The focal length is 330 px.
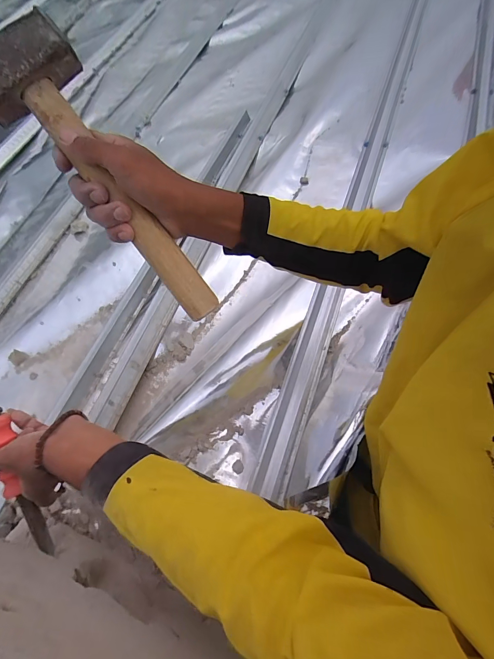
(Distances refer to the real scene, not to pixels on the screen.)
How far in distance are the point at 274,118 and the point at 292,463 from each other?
911mm

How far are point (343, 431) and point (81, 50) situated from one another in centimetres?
192.1

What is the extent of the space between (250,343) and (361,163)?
1.687 feet

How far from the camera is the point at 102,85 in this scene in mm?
1111

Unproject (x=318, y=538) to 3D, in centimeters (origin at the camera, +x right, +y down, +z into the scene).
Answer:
(5.7, 17.1, 27.6)

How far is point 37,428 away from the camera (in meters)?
0.38

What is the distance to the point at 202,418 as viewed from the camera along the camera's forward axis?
0.58m

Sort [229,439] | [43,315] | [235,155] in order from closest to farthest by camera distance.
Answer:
[229,439] < [43,315] < [235,155]

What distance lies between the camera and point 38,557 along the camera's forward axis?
0.34m

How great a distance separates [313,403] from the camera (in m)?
0.56

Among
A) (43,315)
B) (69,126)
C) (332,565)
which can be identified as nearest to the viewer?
(332,565)

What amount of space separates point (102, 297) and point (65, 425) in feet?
1.49

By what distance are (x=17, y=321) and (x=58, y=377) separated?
188mm

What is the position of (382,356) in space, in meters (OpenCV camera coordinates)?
(0.224, 0.046, 0.567)

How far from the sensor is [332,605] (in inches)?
8.45

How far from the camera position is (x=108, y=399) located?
56.4 cm

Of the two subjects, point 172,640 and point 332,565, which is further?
point 172,640

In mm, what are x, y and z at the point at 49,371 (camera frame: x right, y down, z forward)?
(-399, 85, 652)

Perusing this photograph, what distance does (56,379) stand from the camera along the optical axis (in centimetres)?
63.7

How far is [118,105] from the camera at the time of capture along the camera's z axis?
42.58 inches

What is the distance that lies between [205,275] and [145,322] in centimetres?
15.7

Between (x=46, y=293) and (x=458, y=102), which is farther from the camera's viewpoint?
(x=458, y=102)
